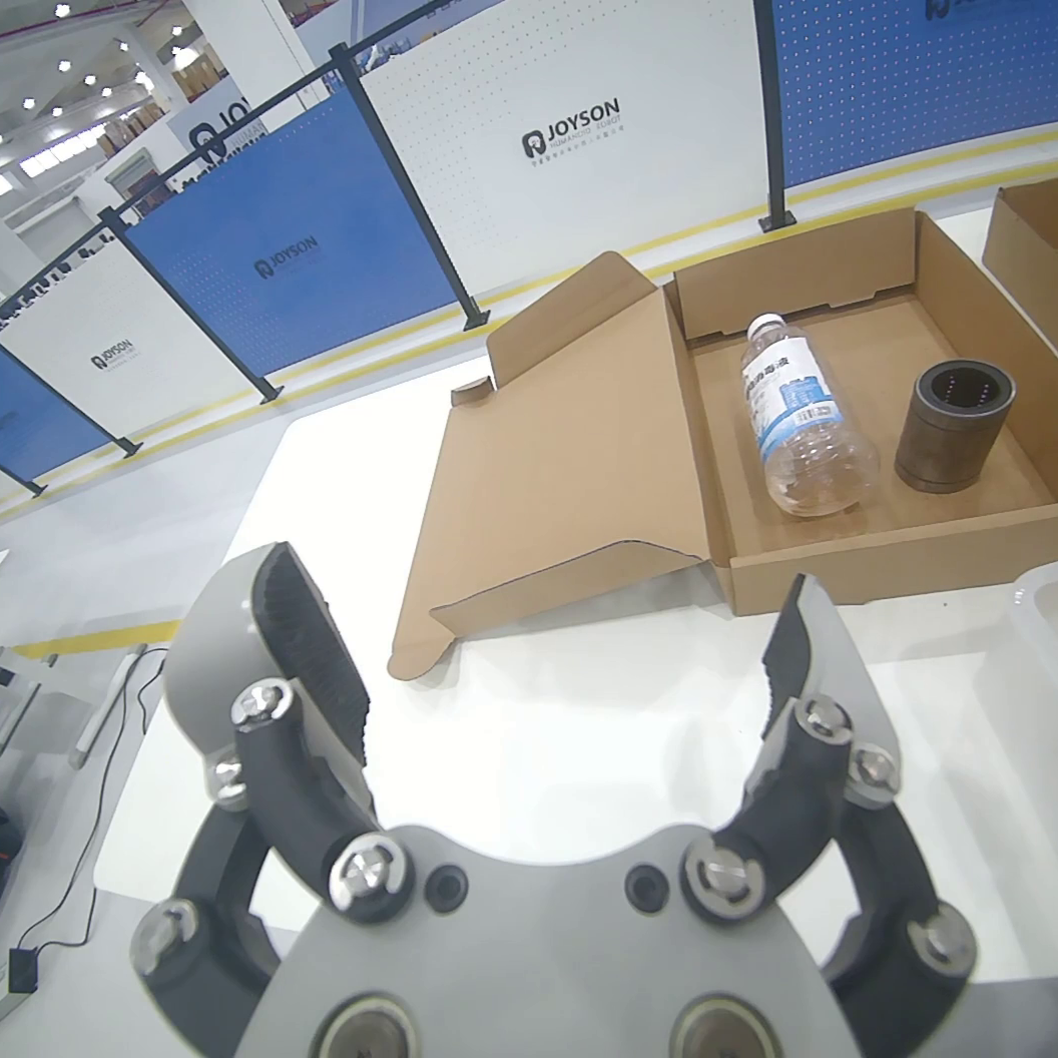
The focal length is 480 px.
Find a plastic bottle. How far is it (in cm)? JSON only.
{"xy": [821, 464], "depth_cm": 29.2}
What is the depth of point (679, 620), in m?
0.328
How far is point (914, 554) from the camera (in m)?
0.247
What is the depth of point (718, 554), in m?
0.297
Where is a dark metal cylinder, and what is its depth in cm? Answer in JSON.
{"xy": [950, 453], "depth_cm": 27.9}
